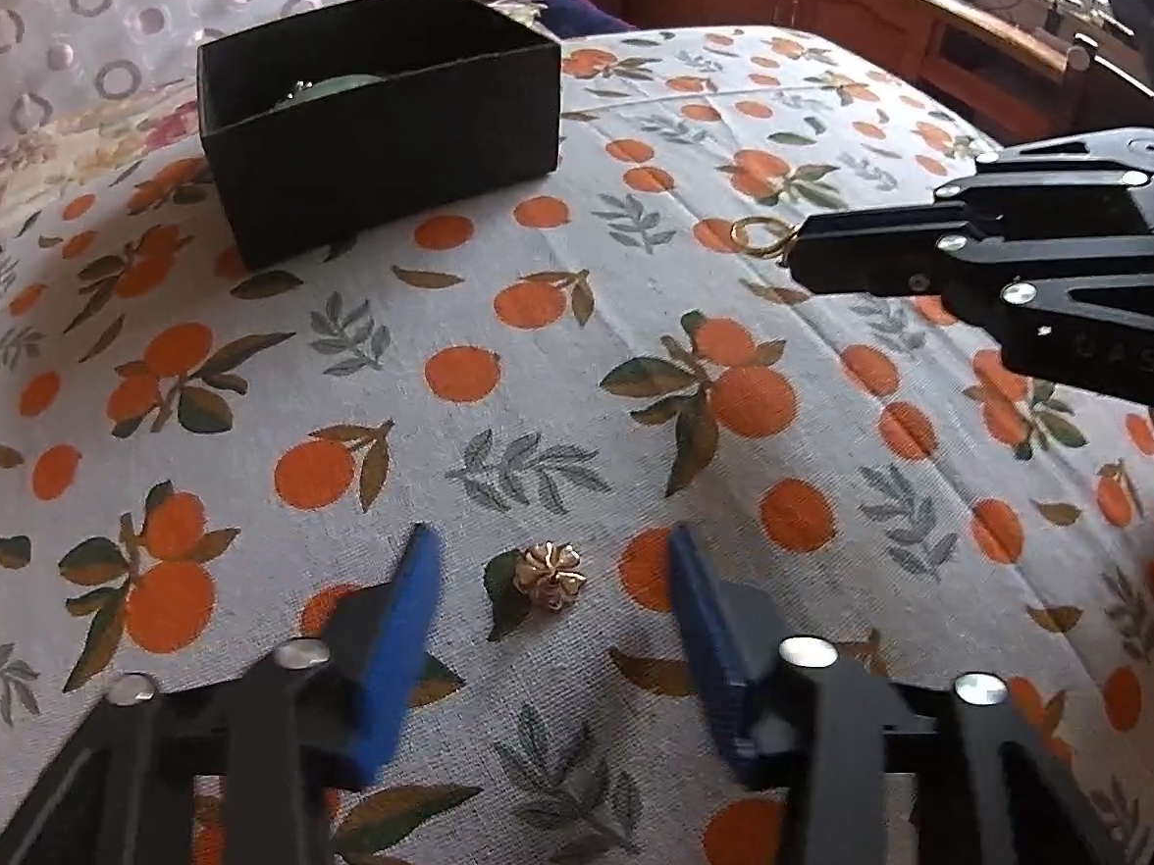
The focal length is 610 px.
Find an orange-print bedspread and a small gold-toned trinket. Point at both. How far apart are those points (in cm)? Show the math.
Orange-print bedspread: at (128, 452), depth ≈ 14.5 cm
Small gold-toned trinket: at (548, 576), depth ≈ 12.6 cm
Gap in the image plane ≈ 12.6 cm
Depth gap = 14.5 - 12.6 = 1.9 cm
Straight-line distance = √(gap in the image plane² + depth gap²) = √(12.6² + 1.9²) = 12.7 cm
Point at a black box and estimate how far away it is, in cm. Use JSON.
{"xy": [460, 115], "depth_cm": 19.1}
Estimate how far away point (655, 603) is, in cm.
12.7
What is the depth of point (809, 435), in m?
0.16
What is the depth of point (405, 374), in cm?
16.6
